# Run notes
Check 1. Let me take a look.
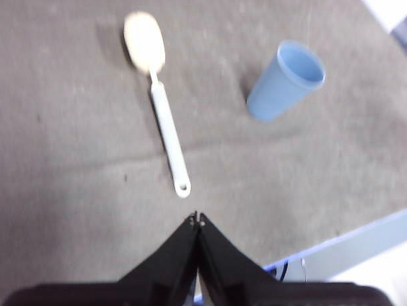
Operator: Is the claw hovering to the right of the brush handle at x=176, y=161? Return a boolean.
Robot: True
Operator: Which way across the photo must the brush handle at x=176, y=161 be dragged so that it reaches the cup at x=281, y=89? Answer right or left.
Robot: right
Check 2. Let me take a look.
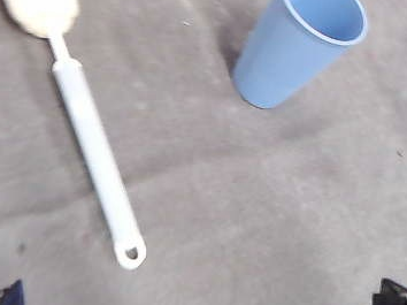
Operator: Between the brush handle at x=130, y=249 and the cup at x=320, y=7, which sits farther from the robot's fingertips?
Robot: cup
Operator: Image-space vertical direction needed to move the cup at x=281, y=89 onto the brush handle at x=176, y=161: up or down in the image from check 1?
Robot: down
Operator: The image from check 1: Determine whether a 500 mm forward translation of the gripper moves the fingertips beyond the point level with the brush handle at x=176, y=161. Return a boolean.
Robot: True
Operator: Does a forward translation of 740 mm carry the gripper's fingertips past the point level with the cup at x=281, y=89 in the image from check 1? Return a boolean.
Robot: True
